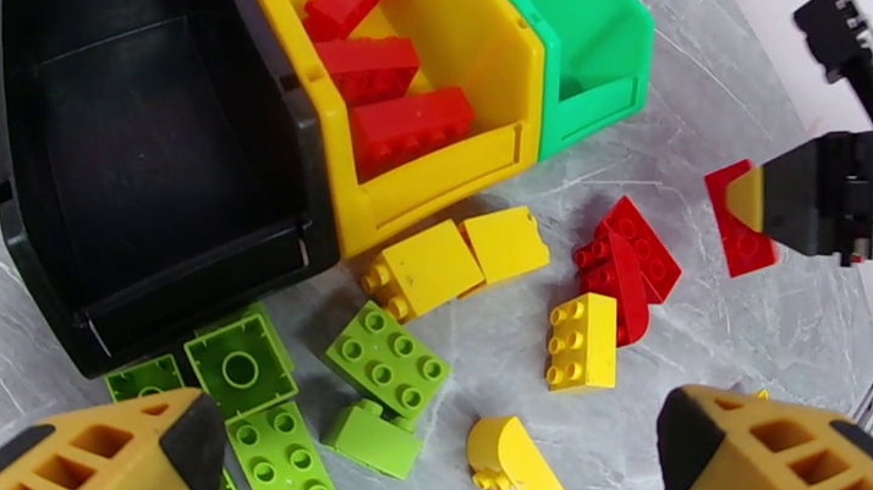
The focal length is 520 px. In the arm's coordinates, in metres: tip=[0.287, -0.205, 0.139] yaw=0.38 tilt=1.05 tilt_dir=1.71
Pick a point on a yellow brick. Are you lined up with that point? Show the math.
Yellow brick: at (581, 340)
Where the gripper would land if it went straight down: (334, 425)
Gap right in the image ≈ 0.118 m
Gap up in the image ≈ 0.042 m
Image right, in the arm's axes = (cos(yaw), sin(yaw)) = (cos(0.38), sin(0.38)) = (0.929, 0.371)
Image up, in the arm's axes = (-sin(yaw), cos(yaw)) = (-0.371, 0.929)
Move = gap right · image right + gap up · image up = 0.118 · (0.929, 0.371) + 0.042 · (-0.371, 0.929) = (0.094, 0.083) m
New position = tip + move = (0.287, -0.205) + (0.094, 0.083) = (0.381, -0.122) m
Length of the move = √(0.094² + 0.083²) = 0.125 m
Lined up (within 0.02 m)? 0.125 ≥ 0.02, so no
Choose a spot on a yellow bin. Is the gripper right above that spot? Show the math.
Yellow bin: at (460, 9)
Where the gripper would land if it went straight down: (334, 425)
Gap right in the image ≈ 0.039 m
Gap up in the image ≈ 0.203 m
Image right, in the arm's axes = (cos(yaw), sin(yaw)) = (cos(0.38), sin(0.38)) = (0.929, 0.371)
Image up, in the arm's axes = (-sin(yaw), cos(yaw)) = (-0.371, 0.929)
Move = gap right · image right + gap up · image up = 0.039 · (0.929, 0.371) + 0.203 · (-0.371, 0.929) = (-0.039, 0.203) m
New position = tip + move = (0.287, -0.205) + (-0.039, 0.203) = (0.248, -0.002) m
Length of the move = √((-0.039)² + 0.203²) = 0.207 m
Lined up (within 0.02 m)? 0.207 ≥ 0.02, so no
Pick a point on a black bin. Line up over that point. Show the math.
Black bin: at (141, 128)
Where the gripper would land if it went straight down: (334, 425)
Gap right in the image ≈ -0.107 m
Gap up in the image ≈ 0.123 m
Image right, in the arm's axes = (cos(yaw), sin(yaw)) = (cos(0.38), sin(0.38)) = (0.929, 0.371)
Image up, in the arm's axes = (-sin(yaw), cos(yaw)) = (-0.371, 0.929)
Move = gap right · image right + gap up · image up = -0.107 · (0.929, 0.371) + 0.123 · (-0.371, 0.929) = (-0.145, 0.075) m
New position = tip + move = (0.287, -0.205) + (-0.145, 0.075) = (0.142, -0.130) m
Length of the move = √((-0.145)² + 0.075²) = 0.163 m
Already lined up (within 0.02 m)? 0.163 ≥ 0.02, so no
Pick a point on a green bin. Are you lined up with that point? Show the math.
Green bin: at (581, 21)
Where the gripper would land if it went straight down: (334, 425)
Gap right in the image ≈ 0.145 m
Gap up in the image ≈ 0.262 m
Image right, in the arm's axes = (cos(yaw), sin(yaw)) = (cos(0.38), sin(0.38)) = (0.929, 0.371)
Image up, in the arm's axes = (-sin(yaw), cos(yaw)) = (-0.371, 0.929)
Move = gap right · image right + gap up · image up = 0.145 · (0.929, 0.371) + 0.262 · (-0.371, 0.929) = (0.038, 0.297) m
New position = tip + move = (0.287, -0.205) + (0.038, 0.297) = (0.325, 0.092) m
Length of the move = √(0.038² + 0.297²) = 0.299 m
Lined up (within 0.02 m)? 0.299 ≥ 0.02, so no
